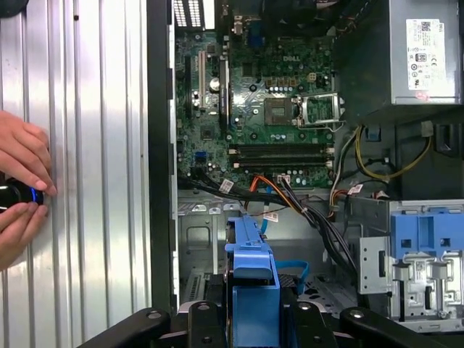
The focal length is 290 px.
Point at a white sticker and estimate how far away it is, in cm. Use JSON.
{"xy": [424, 32], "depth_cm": 31.2}
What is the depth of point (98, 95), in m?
0.45
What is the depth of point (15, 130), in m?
0.41
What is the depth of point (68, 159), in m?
0.45
